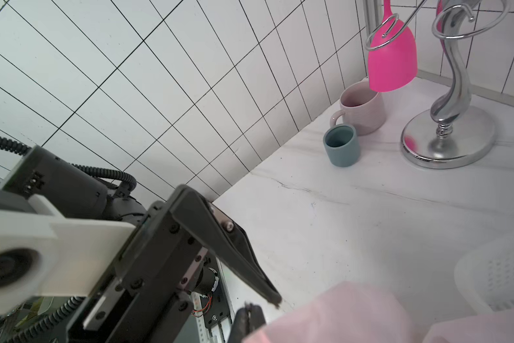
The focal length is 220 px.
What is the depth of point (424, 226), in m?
0.404
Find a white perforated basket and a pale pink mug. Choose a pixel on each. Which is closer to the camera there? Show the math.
White perforated basket: pixel (489, 282), depth ≈ 29.3 cm
Pale pink mug: pixel (361, 102), depth ≈ 56.0 cm
Depths: 29.3 < 56.0
Answer: white perforated basket
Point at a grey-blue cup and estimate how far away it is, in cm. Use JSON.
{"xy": [337, 148], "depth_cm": 50.7}
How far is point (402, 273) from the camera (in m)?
0.385
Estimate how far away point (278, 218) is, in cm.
58.2
